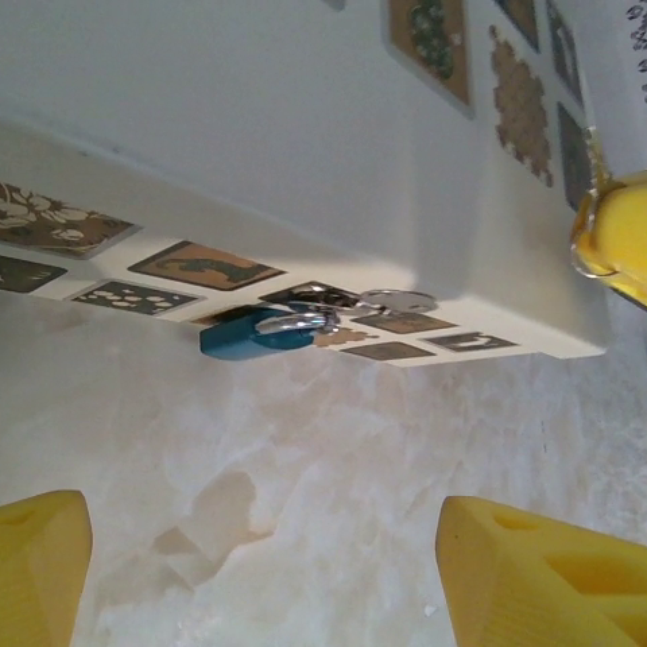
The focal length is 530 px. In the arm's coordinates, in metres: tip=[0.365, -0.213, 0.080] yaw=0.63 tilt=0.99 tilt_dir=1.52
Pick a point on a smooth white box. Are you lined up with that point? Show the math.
Smooth white box: at (243, 121)
Spot straight below the gripper: (92, 502)
Gap right in the picture: about -0.024 m (as if seen from straight overhead; perspective puts the point's pixel right of the landing spot)
Gap up in the picture: about 0.058 m
Picture right, in the arm's axes = (cos(yaw), sin(yaw)) = (cos(0.63), sin(0.63)) = (0.808, 0.589)
Picture up, in the arm's axes = (-sin(yaw), cos(yaw)) = (-0.589, 0.808)
Move = gap right * picture right + gap up * picture up = -0.024 * (0.808, 0.589) + 0.058 * (-0.589, 0.808) = (-0.054, 0.033) m
Target = tip + move = (0.365, -0.213) + (-0.054, 0.033) = (0.311, -0.180) m
Distance to move = sqrt((-0.054)^2 + 0.033^2) = 0.063 m
Lined up (within 0.02 m)? 0.063 >= 0.02, so no
